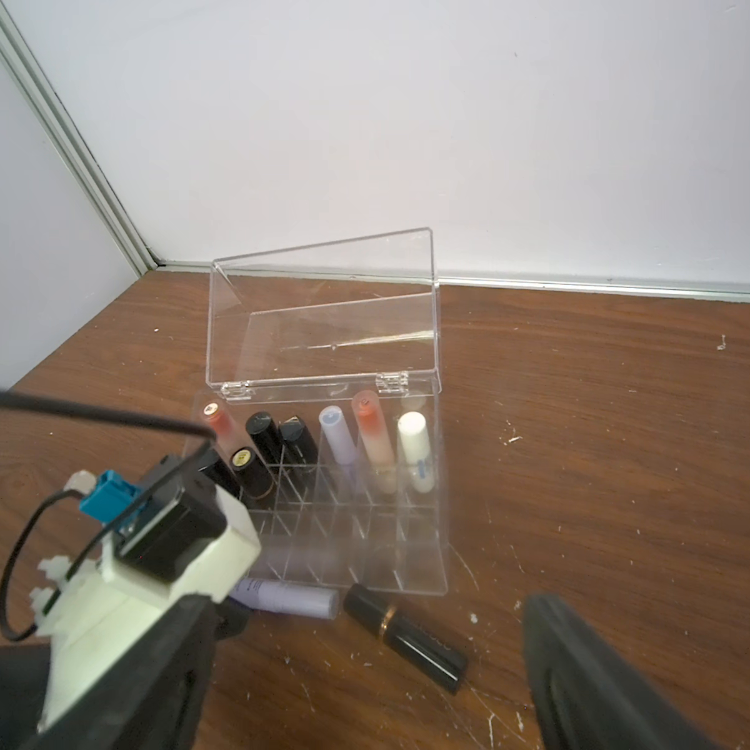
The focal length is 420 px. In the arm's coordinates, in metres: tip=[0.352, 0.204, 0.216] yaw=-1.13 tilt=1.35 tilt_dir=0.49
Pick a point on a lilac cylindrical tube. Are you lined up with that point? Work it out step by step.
Lilac cylindrical tube: pixel (288, 597)
Where the gripper would land if lowered vertically: below the picture
Error right in the picture: about -0.082 m
Error up in the picture: about 0.091 m
Picture right, in the arm's axes = (cos(yaw), sin(yaw)) = (cos(-1.13), sin(-1.13)) = (0.427, -0.904)
Picture up, in the arm's axes = (-sin(yaw), cos(yaw)) = (0.904, 0.427)
Move = error right * picture right + error up * picture up = -0.082 * (0.427, -0.904) + 0.091 * (0.904, 0.427) = (0.047, 0.113) m
Goal = tip + move = (0.352, 0.204) + (0.047, 0.113) = (0.399, 0.317) m
Length of the move = sqrt(0.047^2 + 0.113^2) = 0.122 m
Lined up (within 0.02 m)? 0.122 >= 0.02, so no
